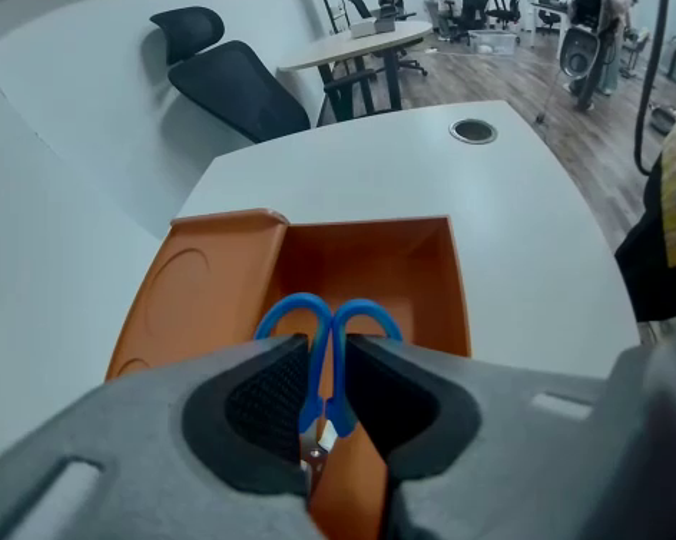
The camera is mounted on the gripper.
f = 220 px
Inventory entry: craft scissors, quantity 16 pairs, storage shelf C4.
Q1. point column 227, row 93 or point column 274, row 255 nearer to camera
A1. Point column 274, row 255

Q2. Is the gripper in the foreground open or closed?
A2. The gripper is closed on a pair of scissors with blue handles.

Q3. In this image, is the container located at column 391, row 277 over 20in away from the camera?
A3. No

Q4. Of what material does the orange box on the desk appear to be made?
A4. Smooth, rigid plastic

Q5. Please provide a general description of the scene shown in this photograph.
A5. A gripper holds a pair of scissors with blue handles over an orange box on a white desk, with an orange lid-like piece beside the box. Beyond the desk are a black office chair, a table with small items on it, and a room with a wood-look floor. Further chairs and part of a person are visible in the background.

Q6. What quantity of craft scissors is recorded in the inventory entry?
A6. 16 pairs

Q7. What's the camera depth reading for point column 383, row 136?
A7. About 10.8in

